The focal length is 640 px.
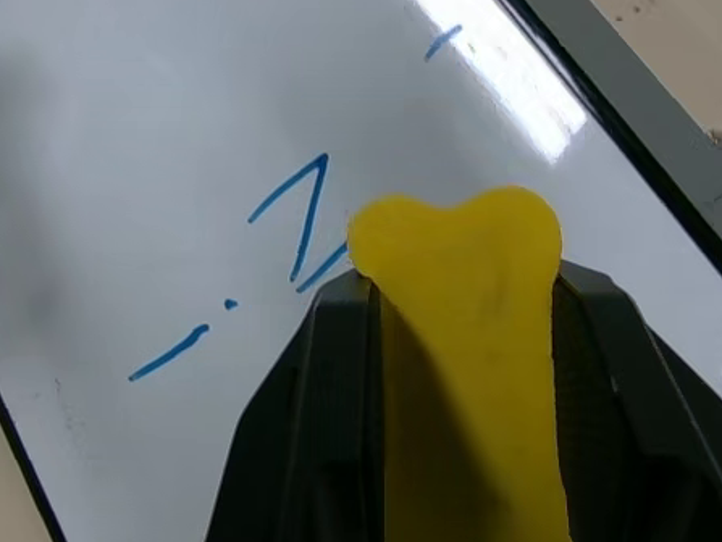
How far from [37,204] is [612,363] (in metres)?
0.191

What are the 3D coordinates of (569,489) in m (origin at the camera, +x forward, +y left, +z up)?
(0.082, -0.027, -0.028)

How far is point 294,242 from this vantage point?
17.6 centimetres

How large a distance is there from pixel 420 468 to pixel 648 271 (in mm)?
86

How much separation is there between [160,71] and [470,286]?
0.140m

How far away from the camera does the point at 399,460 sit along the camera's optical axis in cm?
8.9

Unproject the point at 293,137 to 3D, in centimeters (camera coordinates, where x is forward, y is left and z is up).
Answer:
(17.6, 1.9, 3.7)

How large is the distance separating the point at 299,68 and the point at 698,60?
27.6cm

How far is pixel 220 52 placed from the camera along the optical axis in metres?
0.183

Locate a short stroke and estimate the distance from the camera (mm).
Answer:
(444, 41), 162 mm

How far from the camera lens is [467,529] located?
0.088m

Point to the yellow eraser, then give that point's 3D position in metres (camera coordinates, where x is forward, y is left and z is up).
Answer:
[461,308], at (0.088, -0.014, -0.005)

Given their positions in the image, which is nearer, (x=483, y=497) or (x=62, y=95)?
(x=483, y=497)

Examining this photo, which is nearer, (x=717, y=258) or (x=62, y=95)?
(x=717, y=258)

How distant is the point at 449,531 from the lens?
0.088 meters

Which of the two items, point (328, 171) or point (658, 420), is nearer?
point (658, 420)

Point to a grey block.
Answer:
(664,149)

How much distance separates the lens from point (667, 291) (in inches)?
5.67

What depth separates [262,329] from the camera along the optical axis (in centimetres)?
17.9

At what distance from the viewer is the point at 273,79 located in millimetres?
178
